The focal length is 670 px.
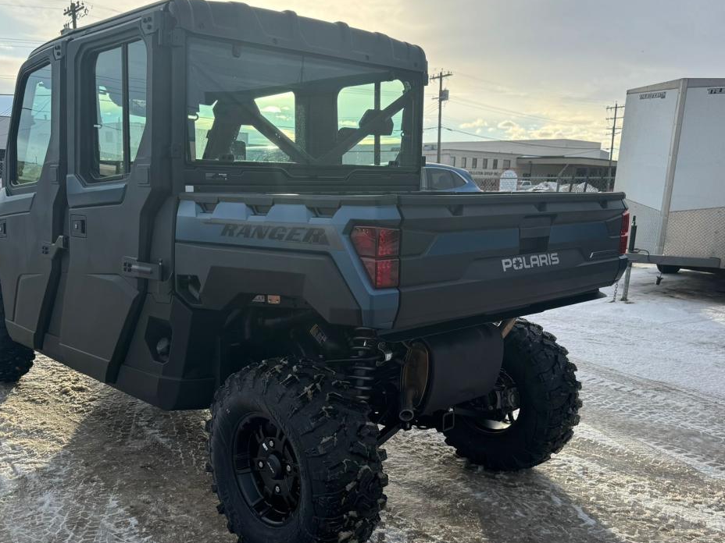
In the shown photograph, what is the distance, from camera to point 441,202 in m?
2.61

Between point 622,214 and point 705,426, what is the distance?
2.16m

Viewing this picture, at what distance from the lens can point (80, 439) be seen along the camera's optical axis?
13.7 ft

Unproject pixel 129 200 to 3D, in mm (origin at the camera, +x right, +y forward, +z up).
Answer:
(-1178, 3311, 358)

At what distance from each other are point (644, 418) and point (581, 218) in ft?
7.65

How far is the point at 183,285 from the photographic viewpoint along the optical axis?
3230 millimetres

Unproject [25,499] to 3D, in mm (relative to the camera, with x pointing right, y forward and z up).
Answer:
(-1781, 3351, -1206)

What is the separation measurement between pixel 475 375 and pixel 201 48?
2057 mm

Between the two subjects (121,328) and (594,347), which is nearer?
(121,328)

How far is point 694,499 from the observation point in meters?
3.74

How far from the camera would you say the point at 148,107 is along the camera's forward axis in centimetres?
318

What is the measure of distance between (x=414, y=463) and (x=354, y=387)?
1.38 meters

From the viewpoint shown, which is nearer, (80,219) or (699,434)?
(80,219)

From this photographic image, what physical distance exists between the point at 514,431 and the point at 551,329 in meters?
4.20

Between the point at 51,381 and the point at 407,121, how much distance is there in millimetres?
3544

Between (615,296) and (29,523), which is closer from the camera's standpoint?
(29,523)

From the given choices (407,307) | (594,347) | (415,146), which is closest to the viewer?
(407,307)

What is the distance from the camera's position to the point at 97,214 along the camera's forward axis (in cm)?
354

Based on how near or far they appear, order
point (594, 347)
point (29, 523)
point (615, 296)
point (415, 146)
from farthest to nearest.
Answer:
point (615, 296) → point (594, 347) → point (415, 146) → point (29, 523)

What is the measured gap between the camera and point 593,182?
125 ft

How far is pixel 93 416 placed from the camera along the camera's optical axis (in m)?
4.57

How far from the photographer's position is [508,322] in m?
3.62

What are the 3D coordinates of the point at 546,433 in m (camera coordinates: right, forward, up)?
(1.01, 3.74, -0.90)
